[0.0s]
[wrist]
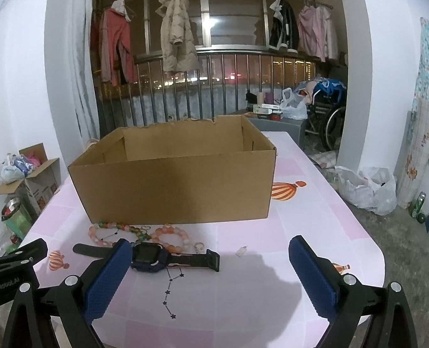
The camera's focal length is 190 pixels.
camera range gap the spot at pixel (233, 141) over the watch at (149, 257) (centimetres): 24.1
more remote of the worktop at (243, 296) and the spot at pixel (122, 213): spot at pixel (122, 213)
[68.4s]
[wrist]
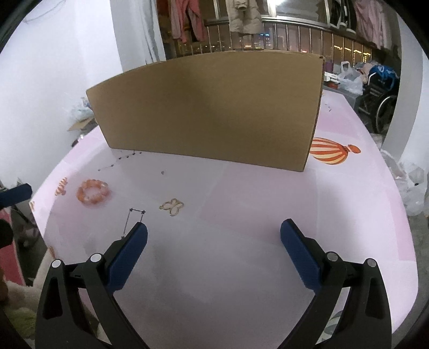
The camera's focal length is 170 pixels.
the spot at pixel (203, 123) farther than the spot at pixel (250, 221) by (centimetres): 2.7
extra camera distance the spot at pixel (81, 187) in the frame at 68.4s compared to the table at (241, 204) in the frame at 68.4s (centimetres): 3.4
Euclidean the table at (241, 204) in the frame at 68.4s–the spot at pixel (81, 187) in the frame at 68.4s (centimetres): 21.6
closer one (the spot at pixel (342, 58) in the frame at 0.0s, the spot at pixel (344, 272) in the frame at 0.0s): spot at pixel (344, 272) in the frame at 0.0s
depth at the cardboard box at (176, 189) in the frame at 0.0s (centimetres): 25.4
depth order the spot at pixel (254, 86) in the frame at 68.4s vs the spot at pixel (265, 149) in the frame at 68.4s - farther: spot at pixel (265, 149) in the frame at 68.4s
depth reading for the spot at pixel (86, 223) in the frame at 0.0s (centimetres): 28.7
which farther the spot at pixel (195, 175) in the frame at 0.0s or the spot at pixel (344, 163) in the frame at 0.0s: spot at pixel (344, 163) in the frame at 0.0s
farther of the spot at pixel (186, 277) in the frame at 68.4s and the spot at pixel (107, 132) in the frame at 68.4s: spot at pixel (107, 132) in the frame at 68.4s
